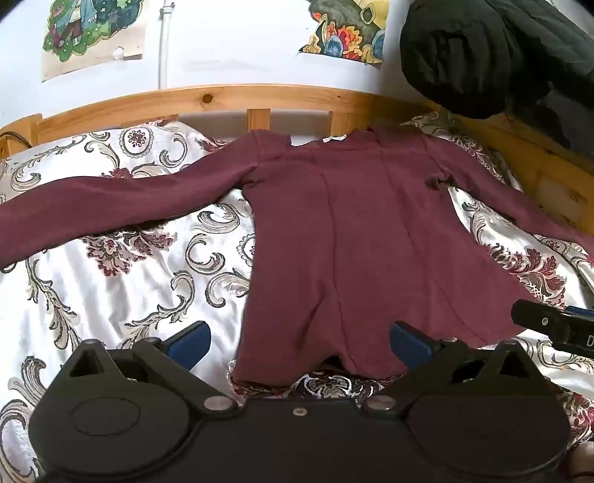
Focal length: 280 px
depth of the bedspread near (111,282) (cm) ... 24
the point at (338,312) z distance from camera (cm) ... 28
farther object (the point at (76,341) | the point at (192,382)) ... point at (76,341)
the point at (266,117) z-depth (cm) ... 53
estimated depth of the point at (148,99) (cm) ... 42
